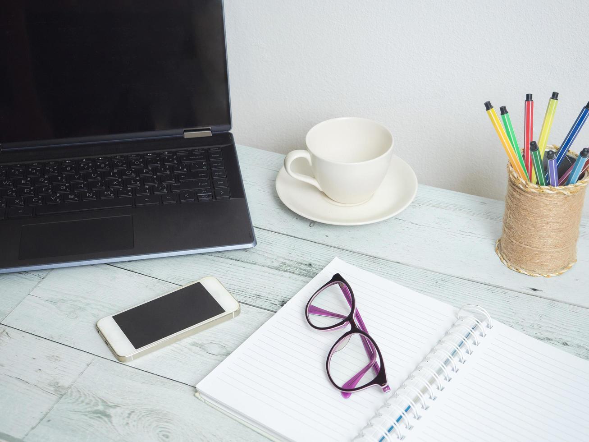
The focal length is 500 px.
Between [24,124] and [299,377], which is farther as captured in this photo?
[24,124]

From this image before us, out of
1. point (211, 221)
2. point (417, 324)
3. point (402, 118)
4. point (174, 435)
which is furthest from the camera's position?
point (402, 118)

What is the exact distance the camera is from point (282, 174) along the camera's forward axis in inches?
31.5

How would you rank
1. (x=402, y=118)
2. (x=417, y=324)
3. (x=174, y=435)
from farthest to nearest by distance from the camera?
1. (x=402, y=118)
2. (x=417, y=324)
3. (x=174, y=435)

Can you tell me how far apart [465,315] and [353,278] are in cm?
13

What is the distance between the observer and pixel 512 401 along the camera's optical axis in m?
0.46

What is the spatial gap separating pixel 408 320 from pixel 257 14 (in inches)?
22.2

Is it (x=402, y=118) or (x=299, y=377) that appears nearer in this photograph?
(x=299, y=377)

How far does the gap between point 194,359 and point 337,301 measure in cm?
17

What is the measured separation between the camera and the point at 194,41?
73cm

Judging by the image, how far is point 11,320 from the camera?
22.4 inches

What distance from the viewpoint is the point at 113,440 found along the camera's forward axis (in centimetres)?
45

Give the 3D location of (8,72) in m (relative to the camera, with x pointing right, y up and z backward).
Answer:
(-0.40, 0.21, -0.70)

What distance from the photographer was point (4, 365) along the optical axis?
1.70 feet

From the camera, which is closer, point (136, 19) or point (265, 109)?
point (136, 19)

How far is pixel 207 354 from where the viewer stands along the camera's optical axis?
1.73 ft

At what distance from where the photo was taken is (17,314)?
576 mm

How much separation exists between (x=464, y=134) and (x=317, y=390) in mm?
488

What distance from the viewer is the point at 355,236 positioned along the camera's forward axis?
2.27 ft

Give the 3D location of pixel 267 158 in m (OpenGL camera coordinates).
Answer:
(-0.05, 0.11, -0.87)

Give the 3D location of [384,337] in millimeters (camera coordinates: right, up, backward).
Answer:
(94, -123, -529)

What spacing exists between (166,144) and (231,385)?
43 cm

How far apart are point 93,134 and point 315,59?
371 mm
